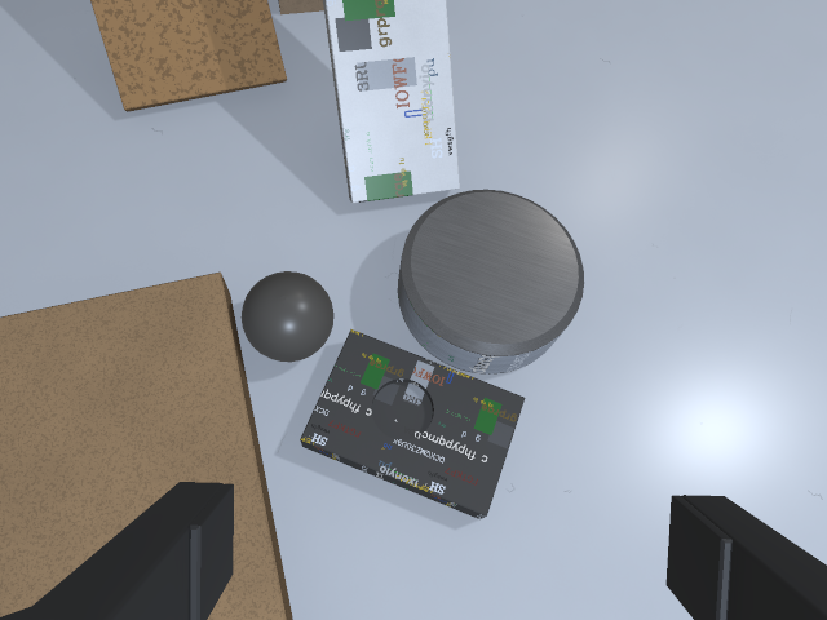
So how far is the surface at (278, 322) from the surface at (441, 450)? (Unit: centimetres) 8.8
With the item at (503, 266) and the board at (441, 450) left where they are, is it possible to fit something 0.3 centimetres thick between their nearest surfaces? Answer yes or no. yes
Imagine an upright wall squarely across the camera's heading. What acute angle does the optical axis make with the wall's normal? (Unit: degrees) 67
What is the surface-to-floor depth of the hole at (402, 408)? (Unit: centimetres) 0.5
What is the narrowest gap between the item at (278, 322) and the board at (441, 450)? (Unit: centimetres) 0.7
